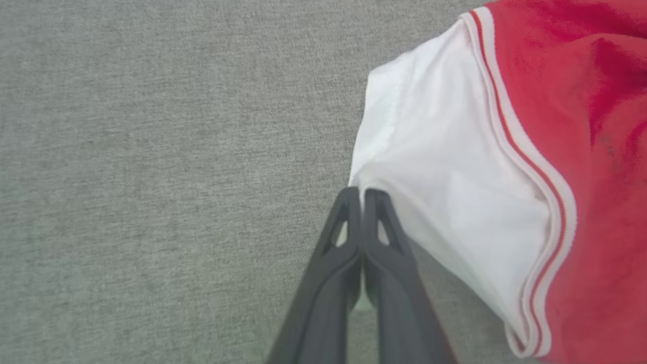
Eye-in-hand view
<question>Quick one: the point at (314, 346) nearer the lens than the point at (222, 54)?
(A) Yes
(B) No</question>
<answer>A</answer>
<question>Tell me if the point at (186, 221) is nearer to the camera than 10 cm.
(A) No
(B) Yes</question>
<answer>A</answer>
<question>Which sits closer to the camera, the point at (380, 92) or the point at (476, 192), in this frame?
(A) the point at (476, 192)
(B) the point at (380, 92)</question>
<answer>A</answer>
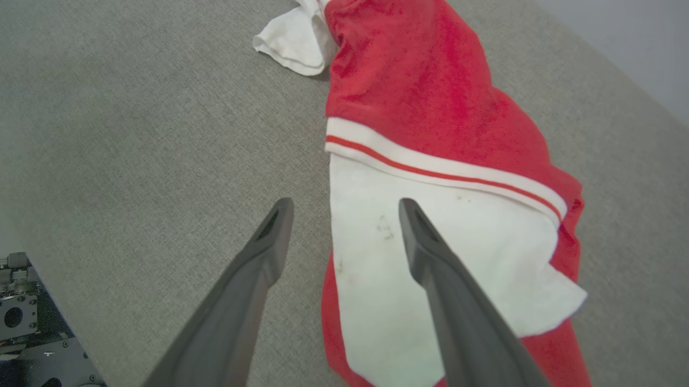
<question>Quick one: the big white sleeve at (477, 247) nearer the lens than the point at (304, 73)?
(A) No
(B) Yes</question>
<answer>B</answer>
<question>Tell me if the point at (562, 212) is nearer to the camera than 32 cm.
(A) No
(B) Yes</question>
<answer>B</answer>
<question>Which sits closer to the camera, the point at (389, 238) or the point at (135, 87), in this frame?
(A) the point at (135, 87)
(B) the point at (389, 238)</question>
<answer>B</answer>
